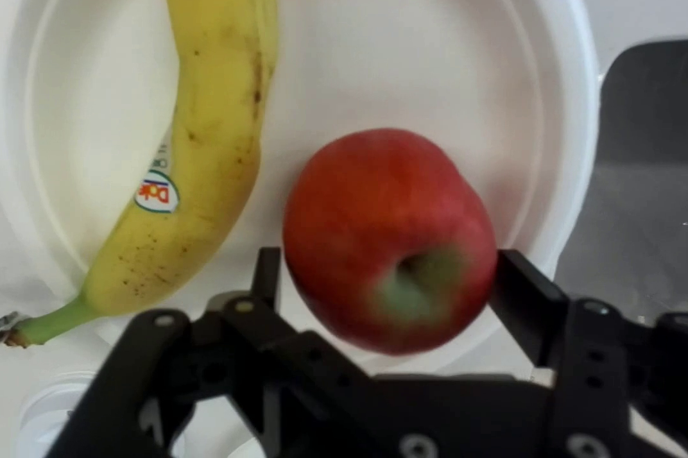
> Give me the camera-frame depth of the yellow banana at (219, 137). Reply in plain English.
The yellow banana at (219, 137) appears at a camera distance of 15.7 cm.
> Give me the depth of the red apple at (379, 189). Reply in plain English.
The red apple at (379, 189) appears at a camera distance of 13.6 cm.
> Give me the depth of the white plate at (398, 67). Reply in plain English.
The white plate at (398, 67) appears at a camera distance of 17.1 cm.
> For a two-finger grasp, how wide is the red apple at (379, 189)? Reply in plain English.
The physical width of the red apple at (379, 189) comes out to 6.2 cm.
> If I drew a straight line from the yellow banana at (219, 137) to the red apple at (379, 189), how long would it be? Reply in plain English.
Taking depth into account, the yellow banana at (219, 137) and the red apple at (379, 189) are 5.7 cm apart.
